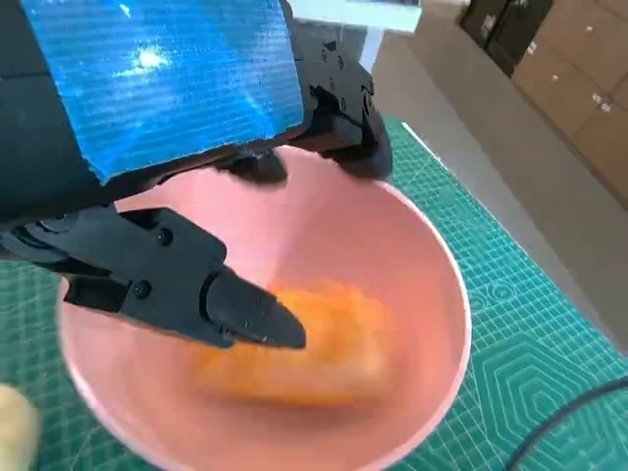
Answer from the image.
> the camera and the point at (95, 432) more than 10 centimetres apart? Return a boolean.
true
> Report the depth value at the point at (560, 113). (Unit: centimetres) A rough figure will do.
approx. 225 centimetres
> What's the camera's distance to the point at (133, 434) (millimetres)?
approx. 133 millimetres
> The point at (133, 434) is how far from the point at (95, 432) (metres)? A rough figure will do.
approx. 0.11 metres
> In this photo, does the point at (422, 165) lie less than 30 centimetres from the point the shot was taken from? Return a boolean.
false
